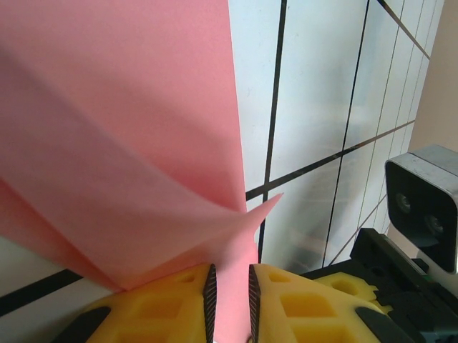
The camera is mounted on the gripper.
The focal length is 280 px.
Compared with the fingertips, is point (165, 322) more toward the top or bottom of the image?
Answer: bottom
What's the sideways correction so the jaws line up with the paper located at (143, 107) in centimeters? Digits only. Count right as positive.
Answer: -2.1
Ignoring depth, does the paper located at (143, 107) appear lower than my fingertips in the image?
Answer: no
